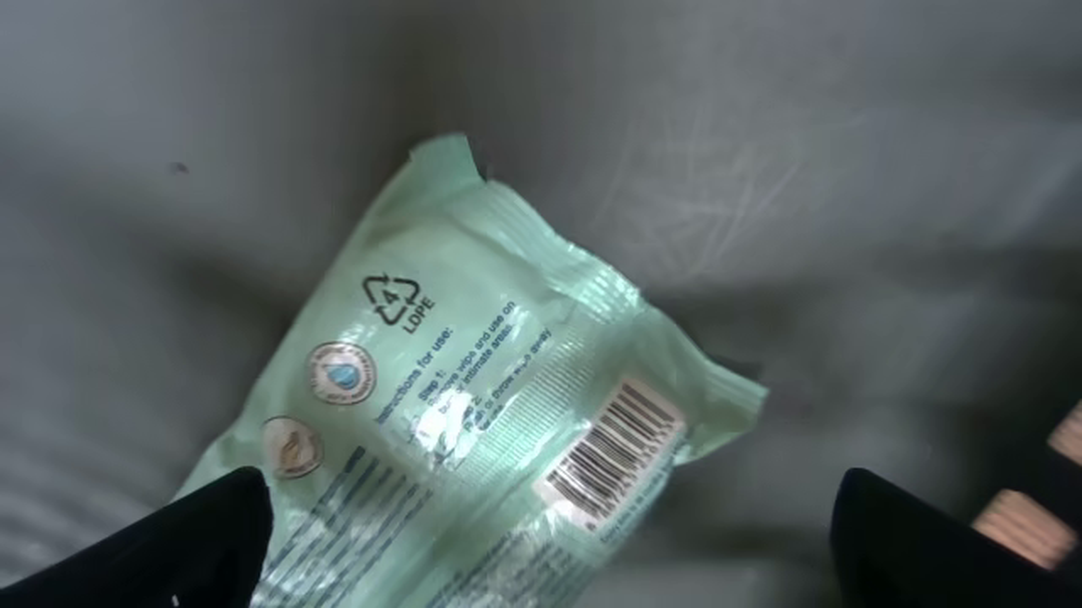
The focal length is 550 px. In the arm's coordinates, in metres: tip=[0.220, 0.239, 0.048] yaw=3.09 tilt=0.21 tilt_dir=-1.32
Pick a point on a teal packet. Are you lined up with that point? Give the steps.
Teal packet: pixel (486, 399)
Going straight down, the gripper lands at: (542, 457)
Offset right in the picture ≈ -0.011 m
Offset up in the picture ≈ 0.012 m
Picture right, in the arm's axes = (cos(yaw), sin(yaw)) = (cos(3.09), sin(3.09)) = (-0.999, 0.052)
Picture up, in the arm's axes = (-sin(yaw), cos(yaw)) = (-0.052, -0.999)
Move = offset right × picture right + offset up × picture up = -0.011 × (-0.999, 0.052) + 0.012 × (-0.052, -0.999) = (0.010, -0.013) m
Target = tip + move = (0.220, 0.239) + (0.010, -0.013) = (0.230, 0.226) m
Length of the move = √(0.010² + (-0.013)²) = 0.016 m
Lined up (within 0.02 m)? 0.016 < 0.02, so yes
